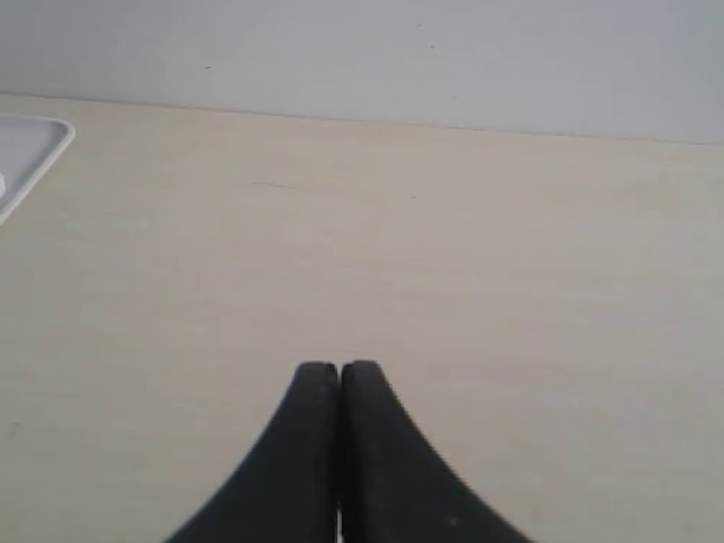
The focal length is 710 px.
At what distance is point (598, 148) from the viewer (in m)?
0.70

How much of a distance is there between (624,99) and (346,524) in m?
0.66

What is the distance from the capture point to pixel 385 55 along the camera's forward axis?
0.66 metres

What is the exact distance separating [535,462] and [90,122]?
489mm

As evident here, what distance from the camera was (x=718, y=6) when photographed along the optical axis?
0.63 meters

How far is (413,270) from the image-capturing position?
0.50 metres

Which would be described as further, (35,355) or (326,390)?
(35,355)

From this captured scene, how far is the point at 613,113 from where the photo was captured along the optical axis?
0.69 metres

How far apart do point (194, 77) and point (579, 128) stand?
0.38 meters

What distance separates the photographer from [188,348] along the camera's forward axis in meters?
0.42

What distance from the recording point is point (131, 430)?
36.7 cm

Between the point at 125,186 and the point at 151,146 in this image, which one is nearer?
the point at 125,186

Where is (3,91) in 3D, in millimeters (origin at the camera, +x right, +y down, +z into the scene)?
(-351, -176, 680)

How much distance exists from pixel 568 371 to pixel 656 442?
0.06 m

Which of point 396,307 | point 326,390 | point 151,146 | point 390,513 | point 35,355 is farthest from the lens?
point 151,146

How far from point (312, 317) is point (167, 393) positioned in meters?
0.10

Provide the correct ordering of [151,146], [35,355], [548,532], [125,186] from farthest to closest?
[151,146]
[125,186]
[35,355]
[548,532]

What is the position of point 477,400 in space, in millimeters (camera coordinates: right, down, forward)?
(64, 71, 408)

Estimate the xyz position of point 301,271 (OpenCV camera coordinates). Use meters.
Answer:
(-0.041, 0.000, 0.488)

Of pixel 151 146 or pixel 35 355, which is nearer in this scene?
pixel 35 355

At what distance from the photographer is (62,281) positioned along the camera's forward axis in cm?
45.4

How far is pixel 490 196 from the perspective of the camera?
0.60 m

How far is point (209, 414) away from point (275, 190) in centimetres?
24.1
